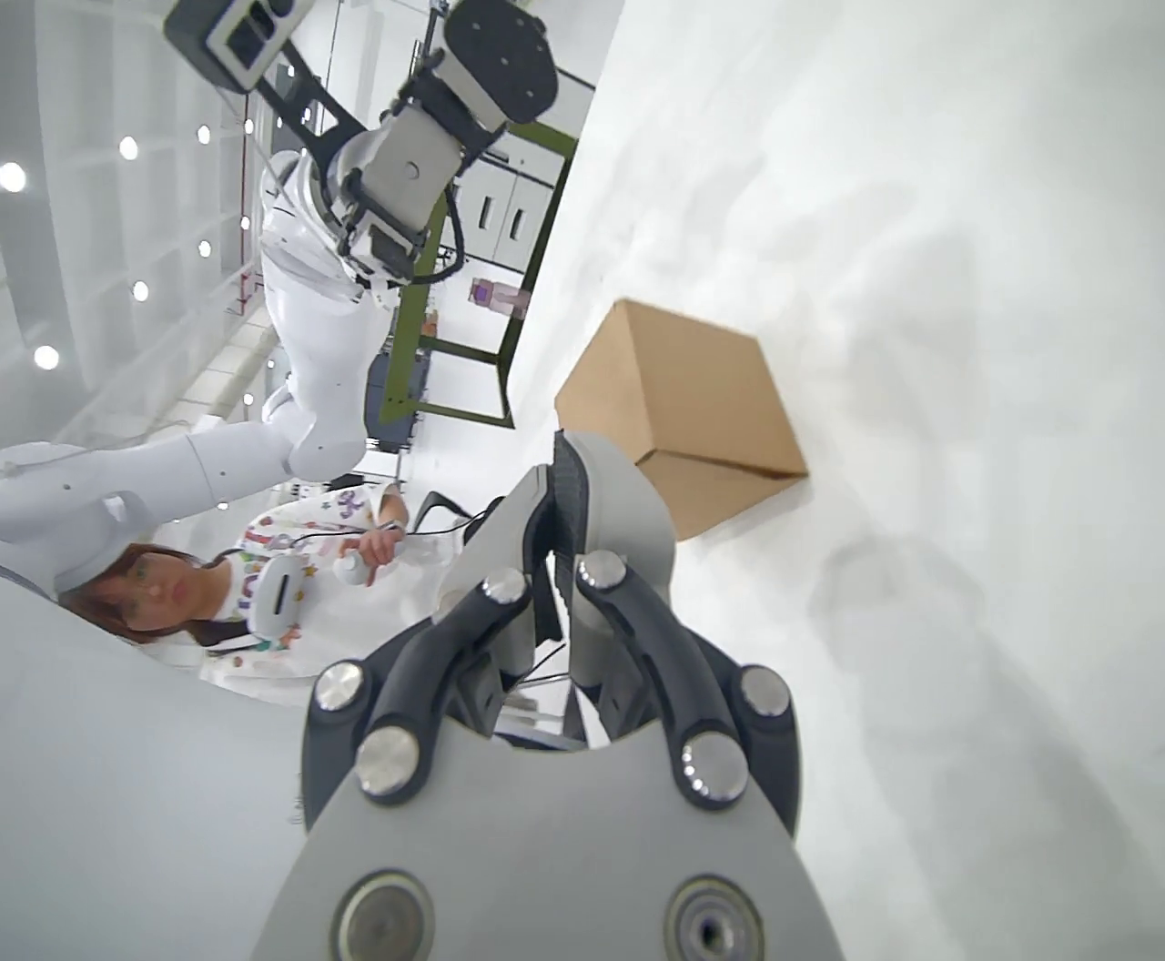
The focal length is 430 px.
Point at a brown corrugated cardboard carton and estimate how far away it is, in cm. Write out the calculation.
Location: (681, 391)
Edges: (600, 328), (775, 493)
Size in the image = sqrt((775 - 600)**2 + (493 - 328)**2) = 241 px
Real size ~ 10.9 cm
Depth = focal length * real size / size in the image = 430 * 10.9 / 241 = 19.4 cm
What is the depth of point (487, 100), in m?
0.21
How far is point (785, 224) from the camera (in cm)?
20.9
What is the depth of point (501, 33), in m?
0.18
